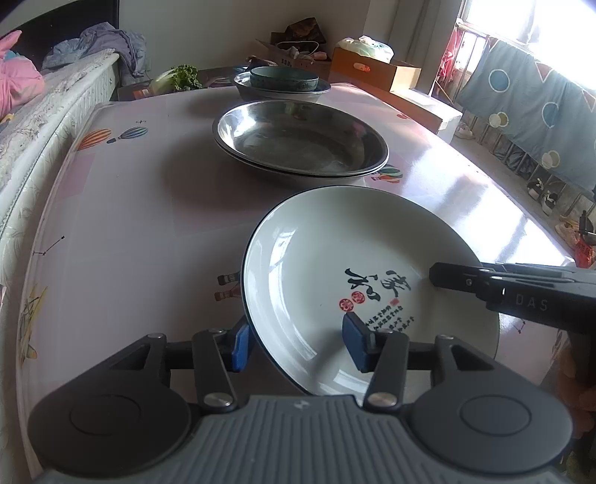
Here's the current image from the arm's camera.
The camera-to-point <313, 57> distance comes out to 137.4 centimetres.
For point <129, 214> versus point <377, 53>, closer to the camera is point <129, 214>.
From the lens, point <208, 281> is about 18.7 centimetres away.
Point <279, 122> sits 33.2 centimetres from the camera.
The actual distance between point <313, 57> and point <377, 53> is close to 65.9 centimetres.
